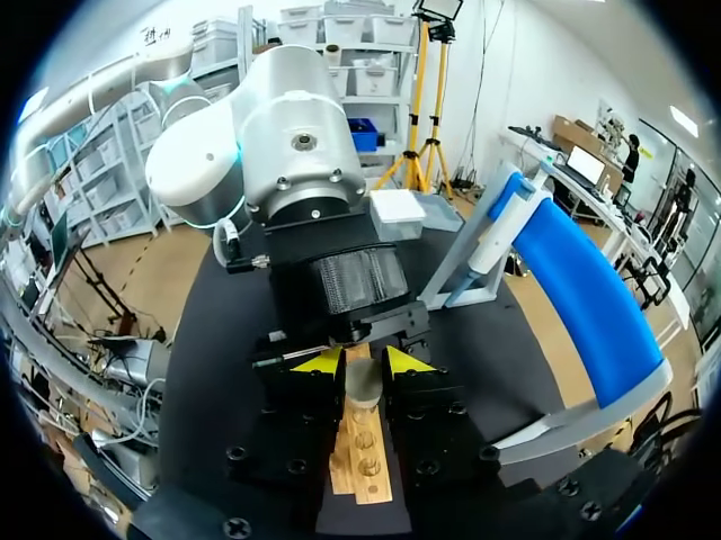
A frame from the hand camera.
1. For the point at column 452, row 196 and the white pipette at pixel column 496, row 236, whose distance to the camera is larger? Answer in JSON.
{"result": "point at column 452, row 196"}
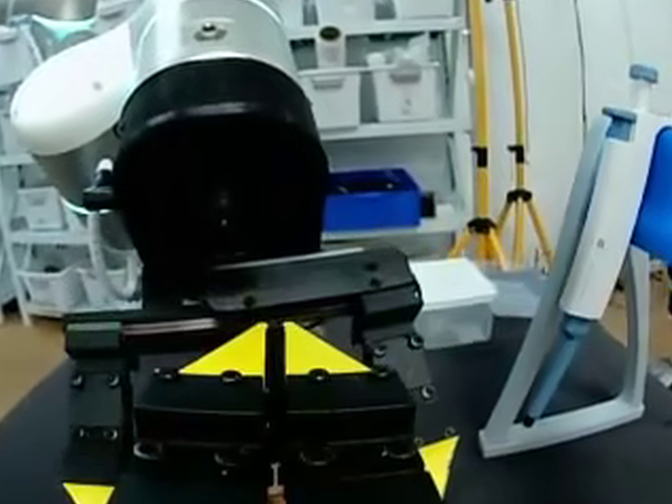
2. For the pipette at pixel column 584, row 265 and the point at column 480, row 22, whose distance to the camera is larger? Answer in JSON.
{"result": "point at column 480, row 22"}
